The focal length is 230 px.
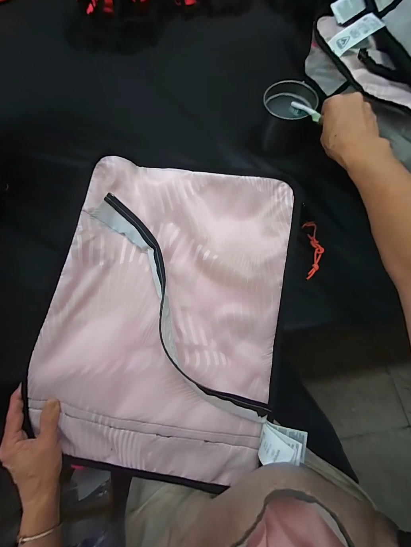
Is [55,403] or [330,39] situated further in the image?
[330,39]

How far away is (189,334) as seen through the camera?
0.370 meters

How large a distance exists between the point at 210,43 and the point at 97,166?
57.2 centimetres

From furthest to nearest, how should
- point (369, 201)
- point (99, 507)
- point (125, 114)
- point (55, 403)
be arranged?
point (99, 507) → point (125, 114) → point (55, 403) → point (369, 201)

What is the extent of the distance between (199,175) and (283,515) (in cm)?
45.0

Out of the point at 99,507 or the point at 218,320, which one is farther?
the point at 99,507

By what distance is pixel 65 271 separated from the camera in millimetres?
343

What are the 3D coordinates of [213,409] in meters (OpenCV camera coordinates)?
(0.012, 0.205, 0.339)

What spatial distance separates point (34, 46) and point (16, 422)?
892 millimetres

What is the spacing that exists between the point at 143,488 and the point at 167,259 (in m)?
0.418

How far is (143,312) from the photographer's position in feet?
1.229

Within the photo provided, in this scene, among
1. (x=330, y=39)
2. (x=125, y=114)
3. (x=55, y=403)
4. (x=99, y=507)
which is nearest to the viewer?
(x=55, y=403)

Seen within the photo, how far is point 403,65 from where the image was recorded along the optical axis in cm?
35.6

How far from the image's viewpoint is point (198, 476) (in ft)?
1.105

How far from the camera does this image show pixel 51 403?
0.327 meters

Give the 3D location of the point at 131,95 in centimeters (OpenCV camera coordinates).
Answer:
(-18.9, -45.7, 58.1)

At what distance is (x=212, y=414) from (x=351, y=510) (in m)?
0.178

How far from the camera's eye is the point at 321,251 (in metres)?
0.417

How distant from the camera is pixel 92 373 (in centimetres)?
32.7

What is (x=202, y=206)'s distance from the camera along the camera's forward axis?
0.390 m

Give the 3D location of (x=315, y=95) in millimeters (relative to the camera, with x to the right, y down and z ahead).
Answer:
(211, -342, 435)

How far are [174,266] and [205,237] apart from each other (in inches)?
2.89

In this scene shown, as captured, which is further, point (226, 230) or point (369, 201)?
point (226, 230)
